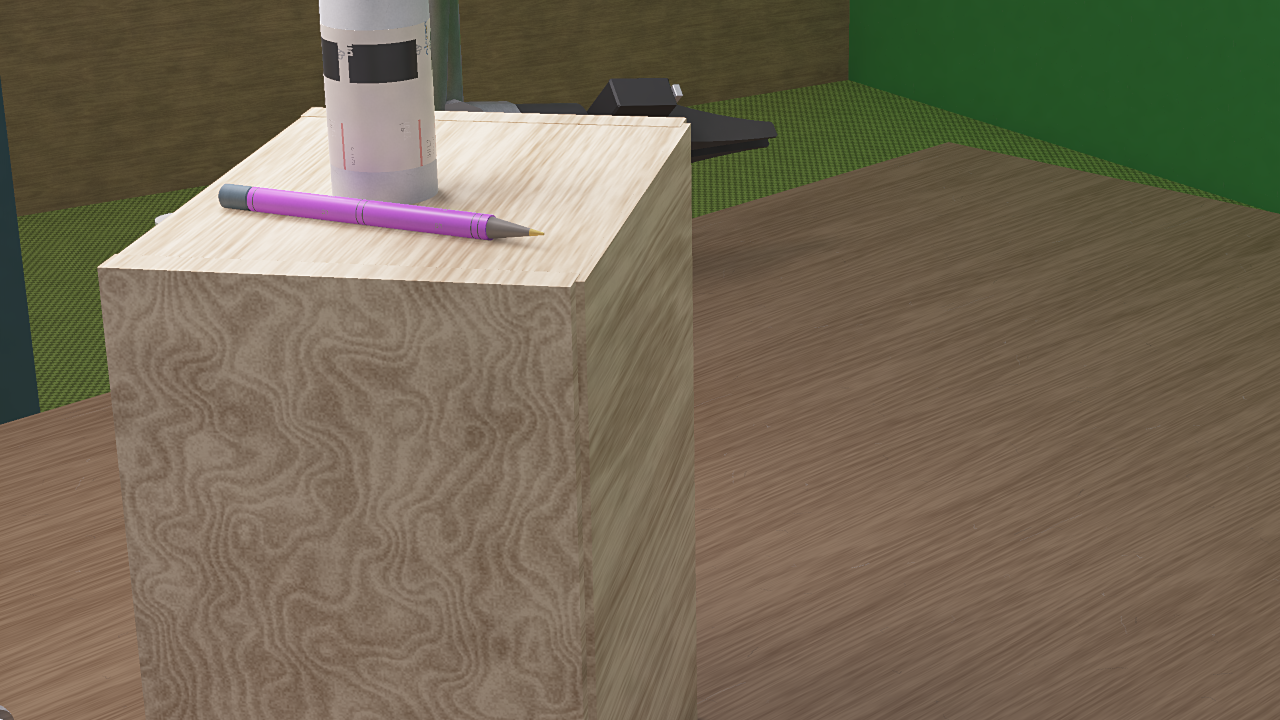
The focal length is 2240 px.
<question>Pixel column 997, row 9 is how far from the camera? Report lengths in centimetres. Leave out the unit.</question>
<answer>533</answer>
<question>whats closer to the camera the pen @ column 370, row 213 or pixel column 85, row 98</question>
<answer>pen @ column 370, row 213</answer>
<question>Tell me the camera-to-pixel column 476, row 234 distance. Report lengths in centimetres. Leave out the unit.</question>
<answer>87</answer>
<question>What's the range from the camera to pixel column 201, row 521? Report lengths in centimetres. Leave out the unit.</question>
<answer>88</answer>
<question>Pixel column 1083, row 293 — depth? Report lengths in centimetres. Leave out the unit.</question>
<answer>179</answer>
